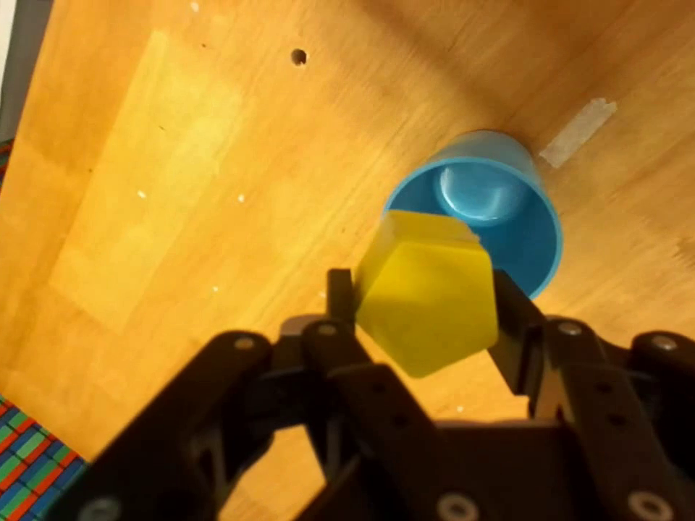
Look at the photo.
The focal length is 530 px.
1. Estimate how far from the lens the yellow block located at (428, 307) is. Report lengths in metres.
0.146 m
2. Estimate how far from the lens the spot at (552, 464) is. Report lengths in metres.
0.087 m
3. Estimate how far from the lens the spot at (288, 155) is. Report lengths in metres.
0.335 m
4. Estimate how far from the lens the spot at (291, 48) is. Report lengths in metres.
0.302 m
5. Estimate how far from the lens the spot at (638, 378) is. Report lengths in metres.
0.117 m
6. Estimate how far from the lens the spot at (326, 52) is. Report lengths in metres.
0.297 m
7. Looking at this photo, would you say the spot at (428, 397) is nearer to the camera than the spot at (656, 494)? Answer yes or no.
no
